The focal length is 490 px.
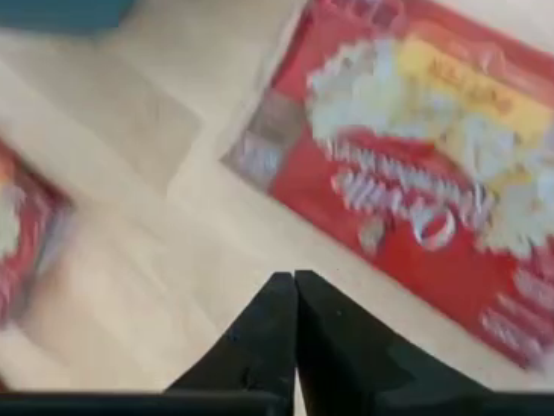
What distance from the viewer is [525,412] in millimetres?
36

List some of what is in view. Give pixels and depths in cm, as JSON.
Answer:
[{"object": "popcorn bag", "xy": [483, 158], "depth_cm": 20.1}]

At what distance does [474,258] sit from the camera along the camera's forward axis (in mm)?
201

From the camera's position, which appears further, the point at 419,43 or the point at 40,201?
the point at 40,201

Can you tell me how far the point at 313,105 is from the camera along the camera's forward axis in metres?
0.216

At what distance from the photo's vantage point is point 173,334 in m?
0.269

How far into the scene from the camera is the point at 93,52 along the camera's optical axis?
0.898ft

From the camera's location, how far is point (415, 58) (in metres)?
0.202

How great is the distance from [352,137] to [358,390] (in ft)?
0.526

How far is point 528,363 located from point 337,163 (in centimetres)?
11.0

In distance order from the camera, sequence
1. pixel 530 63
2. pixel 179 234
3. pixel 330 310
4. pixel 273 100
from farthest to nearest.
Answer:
pixel 179 234, pixel 273 100, pixel 530 63, pixel 330 310

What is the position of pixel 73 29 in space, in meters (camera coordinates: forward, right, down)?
(0.242, -0.103, -0.091)

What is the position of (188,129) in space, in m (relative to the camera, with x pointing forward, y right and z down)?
(0.255, -0.046, -0.041)

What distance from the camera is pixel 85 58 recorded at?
27.6 cm

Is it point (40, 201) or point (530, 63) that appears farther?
point (40, 201)

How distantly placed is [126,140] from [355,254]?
0.142m

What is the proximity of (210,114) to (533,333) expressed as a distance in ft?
0.567

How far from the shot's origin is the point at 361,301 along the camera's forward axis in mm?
229
